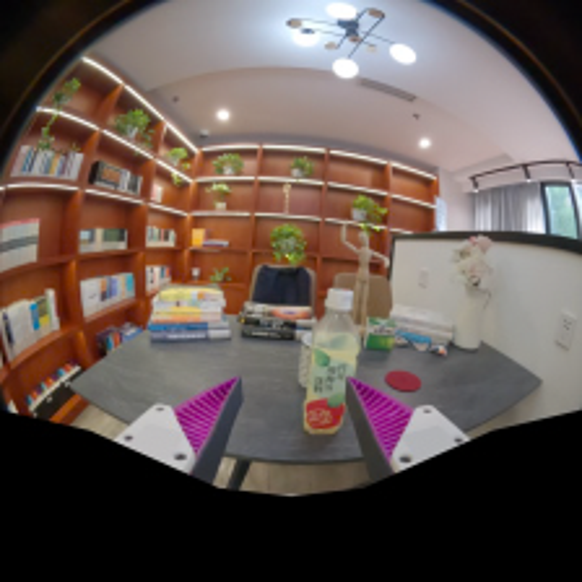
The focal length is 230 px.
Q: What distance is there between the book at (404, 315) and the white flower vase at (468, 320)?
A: 23.9 cm
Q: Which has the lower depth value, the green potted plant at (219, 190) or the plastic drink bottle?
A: The plastic drink bottle
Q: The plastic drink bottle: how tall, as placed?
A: 20.8 cm
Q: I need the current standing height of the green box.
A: 7.6 cm
